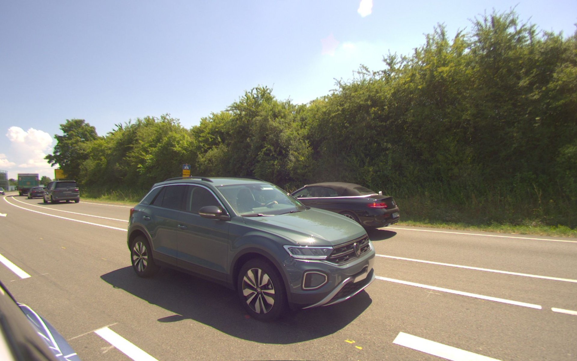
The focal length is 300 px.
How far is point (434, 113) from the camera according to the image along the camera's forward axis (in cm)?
1308

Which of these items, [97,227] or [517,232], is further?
[97,227]

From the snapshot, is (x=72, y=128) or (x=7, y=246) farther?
(x=72, y=128)

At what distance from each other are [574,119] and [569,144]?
3.65 ft

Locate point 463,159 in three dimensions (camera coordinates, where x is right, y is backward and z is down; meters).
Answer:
(7.42, -12.39, -0.78)

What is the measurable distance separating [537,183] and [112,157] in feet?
128

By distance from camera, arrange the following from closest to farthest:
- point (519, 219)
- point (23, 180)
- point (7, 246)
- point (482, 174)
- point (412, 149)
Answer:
point (7, 246) < point (519, 219) < point (482, 174) < point (412, 149) < point (23, 180)

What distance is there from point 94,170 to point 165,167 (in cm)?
1974

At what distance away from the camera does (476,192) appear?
1153 cm

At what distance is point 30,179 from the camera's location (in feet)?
158

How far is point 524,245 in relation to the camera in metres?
6.47

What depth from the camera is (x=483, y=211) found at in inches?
417

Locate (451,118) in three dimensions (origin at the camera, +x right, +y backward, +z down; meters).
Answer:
(6.92, -12.37, -2.45)

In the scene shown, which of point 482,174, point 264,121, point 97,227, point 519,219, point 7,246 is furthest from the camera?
point 264,121

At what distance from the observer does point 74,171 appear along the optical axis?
1904 inches

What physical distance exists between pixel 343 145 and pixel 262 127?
16.4 feet

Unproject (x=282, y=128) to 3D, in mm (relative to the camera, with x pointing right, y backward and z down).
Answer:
(-105, -18140, -2981)

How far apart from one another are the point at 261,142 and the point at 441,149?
32.5 ft

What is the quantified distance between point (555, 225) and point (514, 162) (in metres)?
3.24

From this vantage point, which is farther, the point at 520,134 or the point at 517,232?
the point at 520,134

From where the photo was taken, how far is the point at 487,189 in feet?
37.5

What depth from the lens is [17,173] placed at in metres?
47.0

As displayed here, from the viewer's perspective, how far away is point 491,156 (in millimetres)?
13675
